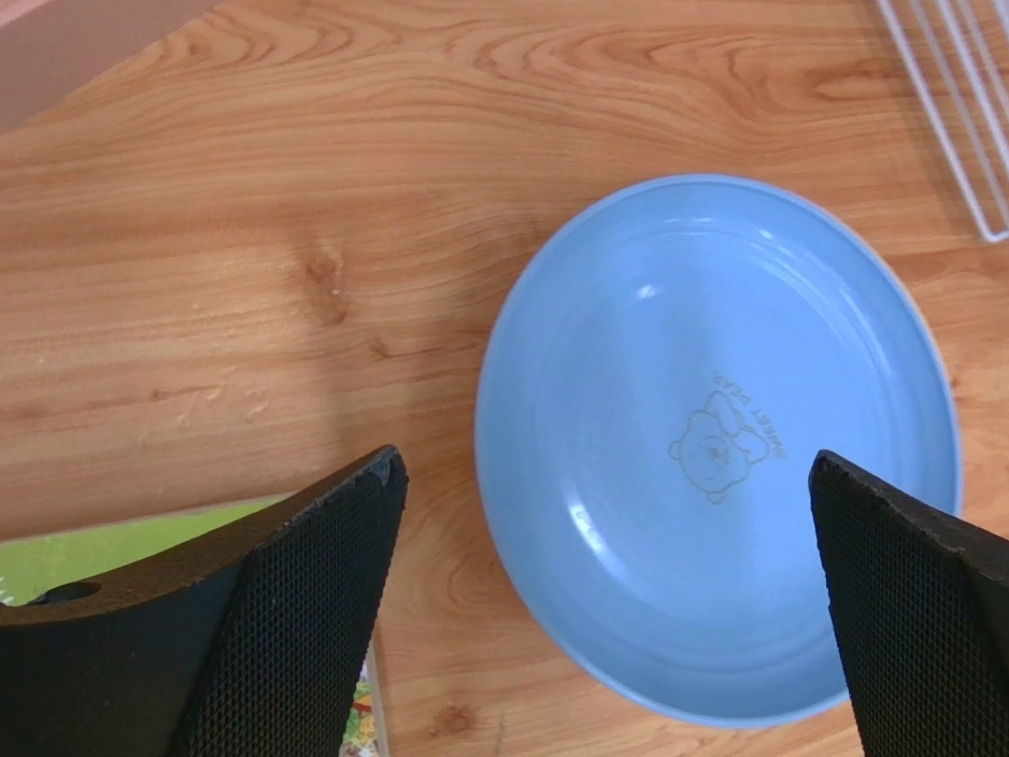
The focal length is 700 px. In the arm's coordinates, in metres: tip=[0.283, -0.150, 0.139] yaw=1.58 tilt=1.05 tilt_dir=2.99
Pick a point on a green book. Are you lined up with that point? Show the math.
Green book: pixel (3, 572)
Where the gripper would land if it went straight down: (529, 470)
Gap right in the picture ≈ -0.154 m
Gap up in the picture ≈ -0.033 m
Picture right, in the arm's axes = (cos(yaw), sin(yaw)) = (cos(1.58), sin(1.58)) = (-0.009, 1.000)
Picture up, in the arm's axes = (-sin(yaw), cos(yaw)) = (-1.000, -0.009)
Move = gap right × picture right + gap up × picture up = -0.154 × (-0.009, 1.000) + (-0.033) × (-1.000, -0.009) = (0.034, -0.154) m
New position = tip + move = (0.283, -0.150) + (0.034, -0.154) = (0.317, -0.304) m
Length of the move = √(0.034² + (-0.154)²) = 0.158 m
Lined up (within 0.02 m)? 0.158 ≥ 0.02, so no
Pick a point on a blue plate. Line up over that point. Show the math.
Blue plate: pixel (711, 346)
Where the gripper would land if it went straight down: (529, 470)
Gap right in the picture ≈ 0.074 m
Gap up in the picture ≈ 0.050 m
Picture right, in the arm's axes = (cos(yaw), sin(yaw)) = (cos(1.58), sin(1.58)) = (-0.009, 1.000)
Picture up, in the arm's axes = (-sin(yaw), cos(yaw)) = (-1.000, -0.009)
Move = gap right × picture right + gap up × picture up = 0.074 × (-0.009, 1.000) + 0.050 × (-1.000, -0.009) = (-0.051, 0.074) m
New position = tip + move = (0.283, -0.150) + (-0.051, 0.074) = (0.232, -0.076) m
Length of the move = √((-0.051)² + 0.074²) = 0.090 m
Already lined up (within 0.02 m)? 0.090 ≥ 0.02, so no
